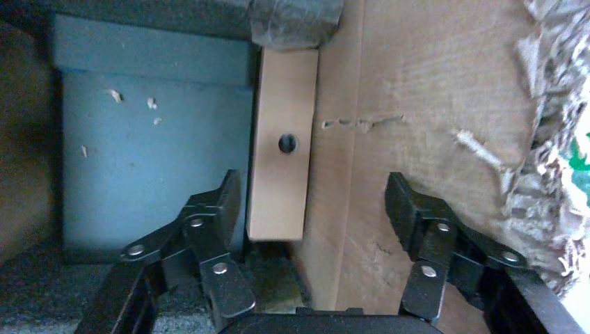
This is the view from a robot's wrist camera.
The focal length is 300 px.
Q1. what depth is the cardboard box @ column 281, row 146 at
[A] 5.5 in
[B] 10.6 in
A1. [B]

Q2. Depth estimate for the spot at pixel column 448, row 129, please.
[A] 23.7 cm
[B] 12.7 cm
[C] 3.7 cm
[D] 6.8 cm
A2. [B]

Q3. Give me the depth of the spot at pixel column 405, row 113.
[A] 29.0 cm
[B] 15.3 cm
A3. [B]

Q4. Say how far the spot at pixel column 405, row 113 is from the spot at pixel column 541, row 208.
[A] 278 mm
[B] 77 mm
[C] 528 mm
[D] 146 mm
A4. [B]

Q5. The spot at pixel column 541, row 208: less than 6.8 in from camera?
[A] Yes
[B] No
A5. [A]

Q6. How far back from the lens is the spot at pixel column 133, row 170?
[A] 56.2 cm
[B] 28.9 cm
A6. [B]

